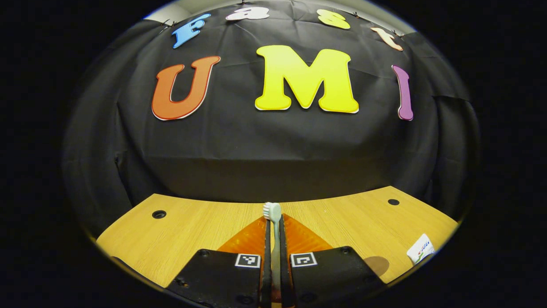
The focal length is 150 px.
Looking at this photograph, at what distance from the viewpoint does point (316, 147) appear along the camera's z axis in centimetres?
40.6

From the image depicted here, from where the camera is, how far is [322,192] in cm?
44.0

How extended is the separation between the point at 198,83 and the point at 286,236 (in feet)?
1.691

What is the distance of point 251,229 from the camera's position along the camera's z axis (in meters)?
0.109

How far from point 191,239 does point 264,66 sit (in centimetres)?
58.5

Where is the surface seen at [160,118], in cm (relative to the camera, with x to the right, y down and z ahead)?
(-39.9, -14.7, 37.0)

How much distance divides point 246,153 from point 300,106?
0.226 meters

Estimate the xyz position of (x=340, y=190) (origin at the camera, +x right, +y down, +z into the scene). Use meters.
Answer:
(0.235, 0.143, 0.444)

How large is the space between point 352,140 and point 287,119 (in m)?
0.223

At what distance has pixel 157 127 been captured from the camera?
14.63 inches

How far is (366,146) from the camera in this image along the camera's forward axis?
0.415 m

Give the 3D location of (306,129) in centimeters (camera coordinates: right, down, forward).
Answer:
(9.7, -8.2, 40.1)

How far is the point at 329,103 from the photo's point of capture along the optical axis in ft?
1.284

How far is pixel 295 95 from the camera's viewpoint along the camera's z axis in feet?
1.293

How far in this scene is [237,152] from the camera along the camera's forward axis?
40.0 cm

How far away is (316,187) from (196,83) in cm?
56.5

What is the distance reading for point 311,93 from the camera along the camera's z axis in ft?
1.281

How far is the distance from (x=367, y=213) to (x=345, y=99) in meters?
0.407
